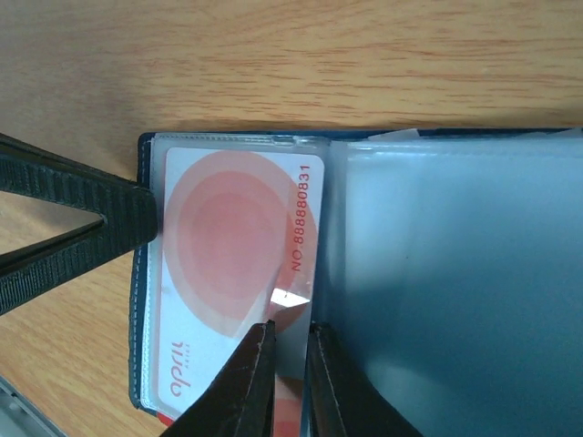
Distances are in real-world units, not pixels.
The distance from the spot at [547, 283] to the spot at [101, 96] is 15.9 cm.
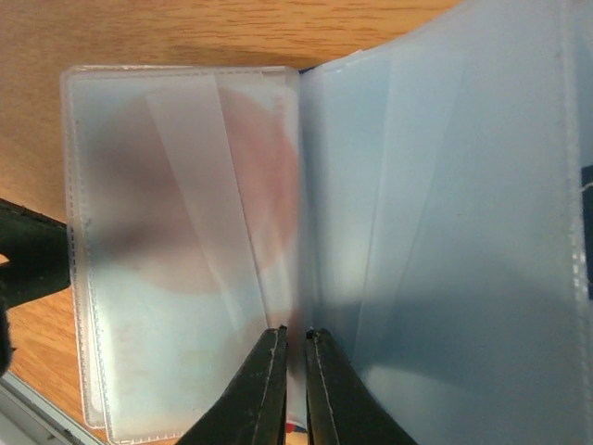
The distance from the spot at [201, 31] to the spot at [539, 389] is 13.5 cm.
